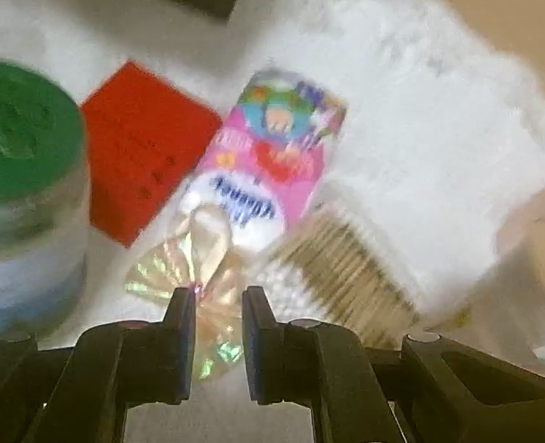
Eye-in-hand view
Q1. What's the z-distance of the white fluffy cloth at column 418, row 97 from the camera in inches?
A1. 13.6

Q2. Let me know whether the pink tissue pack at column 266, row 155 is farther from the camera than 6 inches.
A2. Yes

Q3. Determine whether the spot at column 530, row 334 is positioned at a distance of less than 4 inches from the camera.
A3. No

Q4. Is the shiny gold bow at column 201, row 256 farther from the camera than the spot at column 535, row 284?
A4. Yes

